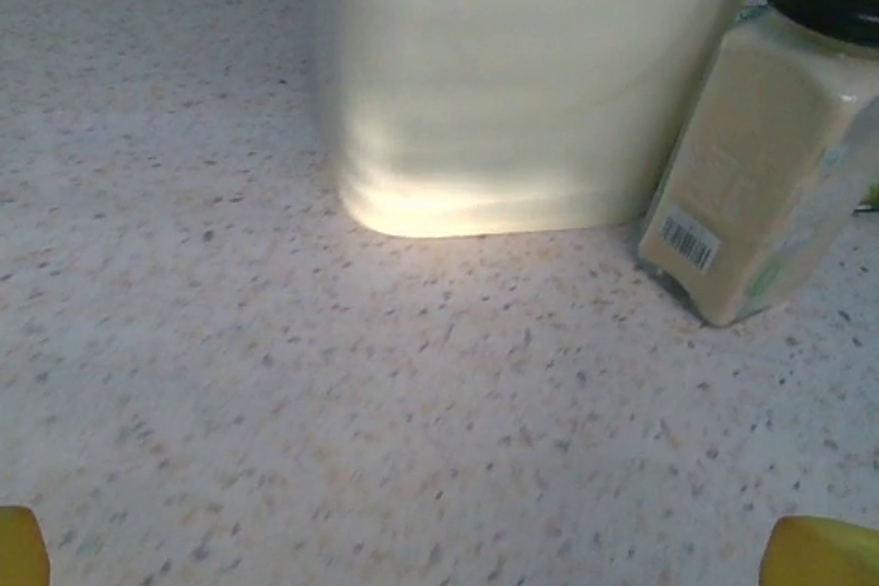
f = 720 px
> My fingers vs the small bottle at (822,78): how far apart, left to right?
10.0 cm right
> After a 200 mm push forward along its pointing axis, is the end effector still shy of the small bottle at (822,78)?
No
